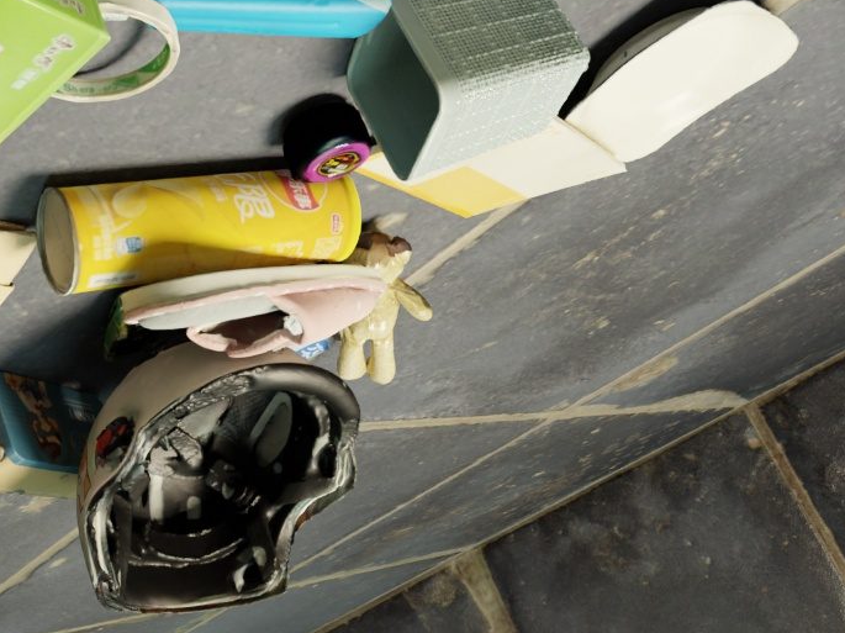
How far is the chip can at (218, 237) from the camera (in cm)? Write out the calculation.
Opposite edges: (37, 243), (361, 208)
Physical size parallel to the image plane ≈ 22.0 cm
Apparent size = √((361 - 37)² + (243 - 208)²) = 326 px
Focal length ≈ 1130 px
Distance = focal length × physical size / apparent size = 1130 × 22.0 / 326 = 76.3 cm
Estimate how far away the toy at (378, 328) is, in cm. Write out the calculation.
Opposite edges: (396, 237), (380, 384)
Physical size parallel to the image plane ≈ 12.7 cm
Apparent size = √((396 - 380)² + (384 - 237)²) = 148 px
Distance = focal length × physical size / apparent size = 1130 × 12.7 / 148 = 97.0 cm
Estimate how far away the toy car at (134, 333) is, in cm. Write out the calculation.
Opposite edges: (124, 293), (124, 356)
Physical size parallel to the image plane ≈ 5.0 cm
Apparent size = 356 - 293 = 63 px
Distance = focal length × physical size / apparent size = 1130 × 5.0 / 63 = 89.7 cm
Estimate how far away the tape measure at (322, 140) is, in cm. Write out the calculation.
Opposite edges: (282, 141), (374, 141)
Physical size parallel to the image plane ≈ 6.1 cm
Apparent size = 374 - 282 = 92 px
Distance = focal length × physical size / apparent size = 1130 × 6.1 / 92 = 74.9 cm
